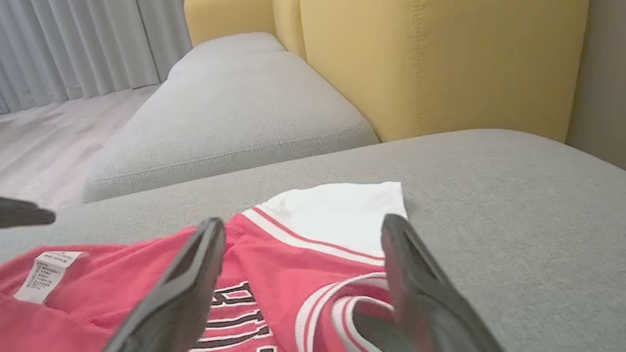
Question: The collar at (353, 336) vs the point at (107, 264), which is nearer the lens?
Answer: The collar at (353, 336) is in front.

Question: Find the depth of the point at (80, 91).
Answer: Estimated at 144.4 inches.

Question: What's the depth of the point at (221, 124) in this frame?
Answer: 30.0 inches, roughly.

Question: What distance is the point at (622, 283) from the camera at?
Answer: About 9.9 inches from the camera.

